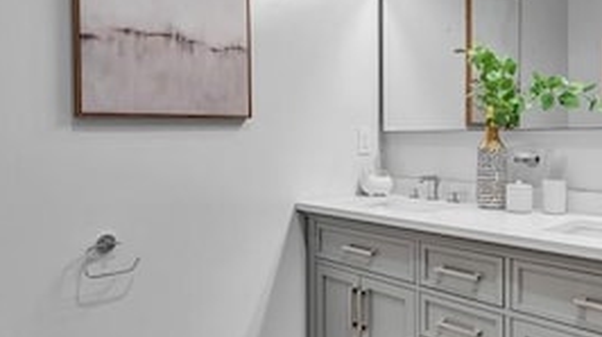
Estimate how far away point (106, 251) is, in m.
1.62
